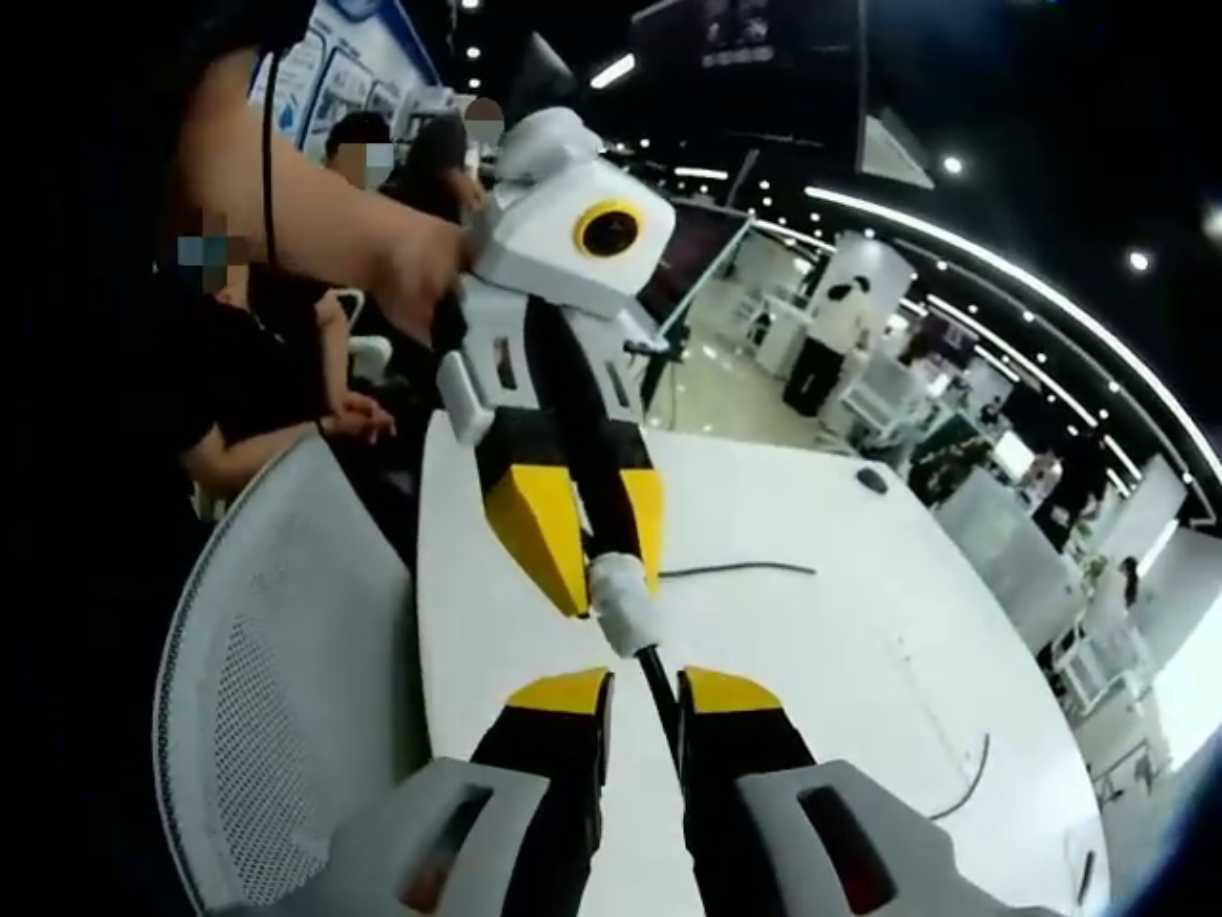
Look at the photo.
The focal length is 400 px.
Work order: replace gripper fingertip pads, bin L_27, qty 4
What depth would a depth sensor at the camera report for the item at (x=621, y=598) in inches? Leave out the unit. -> 4.7
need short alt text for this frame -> Two grippers with yellow tips over a table in a busy showroom
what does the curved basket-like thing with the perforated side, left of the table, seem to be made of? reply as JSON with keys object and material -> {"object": "perforated basket-like container", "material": "metal mesh"}
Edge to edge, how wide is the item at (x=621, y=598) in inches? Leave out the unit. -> 0.7
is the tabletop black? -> No, it's white.
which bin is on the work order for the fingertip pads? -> L_27
